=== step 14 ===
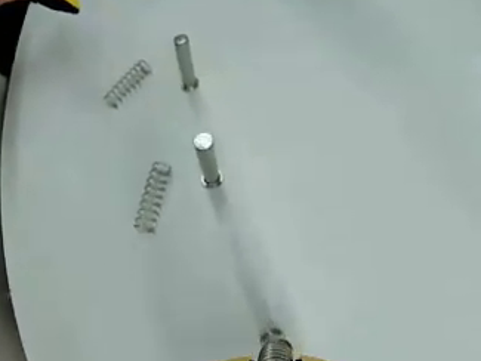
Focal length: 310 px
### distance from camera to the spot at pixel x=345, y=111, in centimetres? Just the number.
26.5

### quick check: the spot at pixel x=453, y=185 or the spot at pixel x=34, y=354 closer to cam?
spot at pixel x=34, y=354

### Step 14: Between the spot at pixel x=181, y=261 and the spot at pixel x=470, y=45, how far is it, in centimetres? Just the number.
46.2

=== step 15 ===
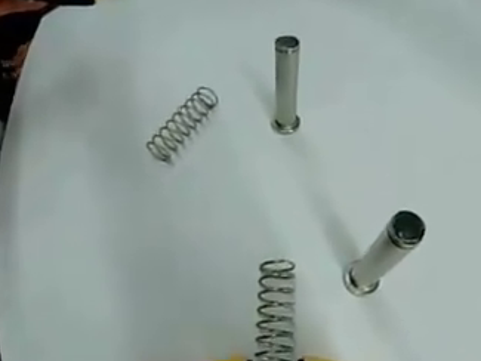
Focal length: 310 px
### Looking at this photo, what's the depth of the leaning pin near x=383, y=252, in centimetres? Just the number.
8.6

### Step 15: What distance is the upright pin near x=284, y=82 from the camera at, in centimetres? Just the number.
14.9

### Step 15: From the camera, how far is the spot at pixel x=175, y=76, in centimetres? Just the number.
21.9

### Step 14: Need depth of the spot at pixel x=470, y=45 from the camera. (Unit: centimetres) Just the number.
32.9

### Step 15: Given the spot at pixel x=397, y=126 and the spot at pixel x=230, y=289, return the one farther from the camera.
spot at pixel x=397, y=126

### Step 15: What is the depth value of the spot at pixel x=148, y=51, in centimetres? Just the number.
24.5

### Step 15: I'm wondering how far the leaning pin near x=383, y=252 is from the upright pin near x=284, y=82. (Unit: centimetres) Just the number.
9.7

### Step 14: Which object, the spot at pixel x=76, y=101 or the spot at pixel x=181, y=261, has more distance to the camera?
spot at pixel x=76, y=101

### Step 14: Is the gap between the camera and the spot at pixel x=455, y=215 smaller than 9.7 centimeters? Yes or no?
No

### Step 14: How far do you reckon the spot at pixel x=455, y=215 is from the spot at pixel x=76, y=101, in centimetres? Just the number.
36.9

